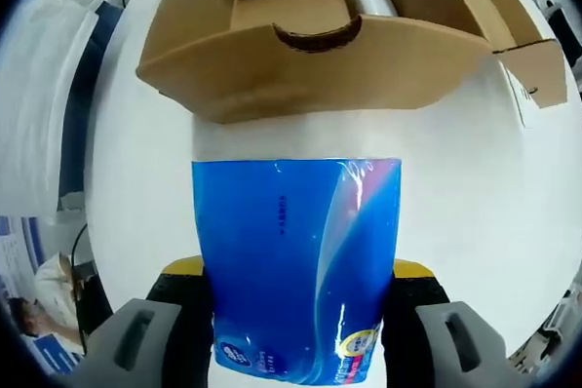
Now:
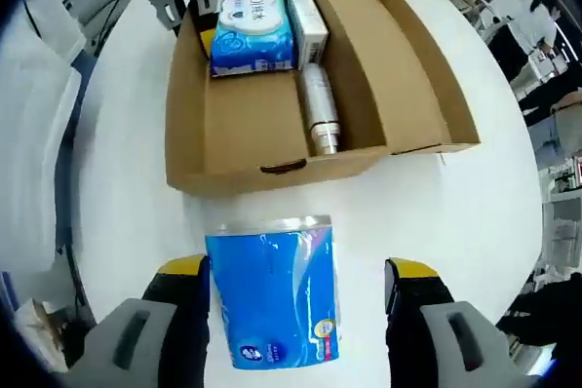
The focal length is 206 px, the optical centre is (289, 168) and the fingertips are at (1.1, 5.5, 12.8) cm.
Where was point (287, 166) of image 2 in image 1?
[324, 39]
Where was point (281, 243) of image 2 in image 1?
[309, 176]
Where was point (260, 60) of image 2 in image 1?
out of view
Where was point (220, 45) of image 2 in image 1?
out of view
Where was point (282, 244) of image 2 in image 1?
[310, 178]
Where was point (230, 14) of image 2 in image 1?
out of view
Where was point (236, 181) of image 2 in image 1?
[244, 71]
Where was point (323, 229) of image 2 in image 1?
[386, 162]
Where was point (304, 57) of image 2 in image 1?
out of view
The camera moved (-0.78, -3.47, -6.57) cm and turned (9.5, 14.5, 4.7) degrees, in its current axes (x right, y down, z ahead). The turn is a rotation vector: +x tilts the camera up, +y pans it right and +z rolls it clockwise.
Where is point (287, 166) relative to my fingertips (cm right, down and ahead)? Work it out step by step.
Match in image 1: (324, 39)
Lens distortion: too large to triangulate
Depth ≈ 13.3 cm
Right of the camera = (x − centre x) × depth ÷ focal length = (287 − 289) × 13.3 ÷ 206 = -0.1 cm
Down from the camera = (y − centre y) × depth ÷ focal length = (166 − 168) × 13.3 ÷ 206 = -0.1 cm
Offset = (right, down, depth) − fingertips = (-0.1, -0.1, 13.3) − (1.1, 5.5, 12.8) = (-1.2, -5.6, 0.5) cm
Between the fingers? no
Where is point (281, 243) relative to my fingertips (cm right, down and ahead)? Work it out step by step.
Match in image 1: (309, 176)
Lens distortion: small
Without the rotation = (309, 176) rotated by (-9.5, -14.5, -4.7) degrees = (258, 212)
Disparity in y = 212 − 243 = -31 px
Pixels from centre = 212 − 168 = 44 px
Depth = (focal length × move down − pixels from centre × move ahead) ÷ disparity = (206 × (-3.47) − 44 × (-6.57)) ÷ (-31) = (-714.82 − (-289.08)) ÷ (-31) = -425.74 ÷ (-31) = 13.7 cm
Right of the camera ≈ -0.6 cm
Down from the camera ≈ 5.2 cm
Offset = (right, down, depth) − fingertips = (-0.6, 5.2, 13.7) − (1.1, 5.5, 12.8) = (-1.7, -0.3, 0.9) cm
Between the fingers? maybe
